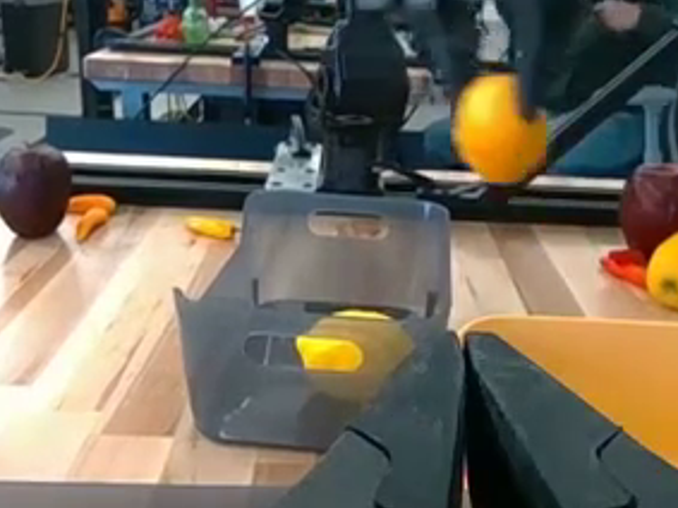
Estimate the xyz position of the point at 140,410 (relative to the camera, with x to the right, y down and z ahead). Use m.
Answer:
(-0.109, 0.086, 0.440)

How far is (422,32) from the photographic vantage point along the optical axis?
1.602 feet

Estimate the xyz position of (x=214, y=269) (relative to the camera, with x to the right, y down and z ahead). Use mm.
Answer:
(-98, 12, 630)

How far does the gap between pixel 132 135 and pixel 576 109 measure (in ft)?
4.011

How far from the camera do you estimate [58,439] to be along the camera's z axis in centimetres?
41.2

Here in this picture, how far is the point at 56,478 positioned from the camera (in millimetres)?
383

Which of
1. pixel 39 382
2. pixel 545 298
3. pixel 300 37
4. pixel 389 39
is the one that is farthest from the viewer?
pixel 300 37

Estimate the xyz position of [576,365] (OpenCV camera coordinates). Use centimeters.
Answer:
(10.9, 5.1, 35.0)

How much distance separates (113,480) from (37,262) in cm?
29.3

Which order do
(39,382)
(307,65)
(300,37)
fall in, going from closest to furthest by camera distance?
(39,382)
(307,65)
(300,37)

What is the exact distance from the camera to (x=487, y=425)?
8.4 cm

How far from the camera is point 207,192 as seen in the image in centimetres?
77.3

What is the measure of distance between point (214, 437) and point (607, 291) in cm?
35.1

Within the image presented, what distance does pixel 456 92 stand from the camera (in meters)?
0.487

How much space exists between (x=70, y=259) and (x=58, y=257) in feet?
0.038

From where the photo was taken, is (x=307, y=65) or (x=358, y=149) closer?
(x=358, y=149)

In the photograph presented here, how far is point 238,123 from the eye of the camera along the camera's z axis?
5.984 feet

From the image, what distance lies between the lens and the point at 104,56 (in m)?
1.800

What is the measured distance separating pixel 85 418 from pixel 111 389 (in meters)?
0.032

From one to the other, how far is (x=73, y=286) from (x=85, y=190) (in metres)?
0.204

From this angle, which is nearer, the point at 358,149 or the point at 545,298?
the point at 545,298

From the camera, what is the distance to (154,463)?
0.396 metres

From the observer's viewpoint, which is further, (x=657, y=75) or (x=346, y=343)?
(x=657, y=75)
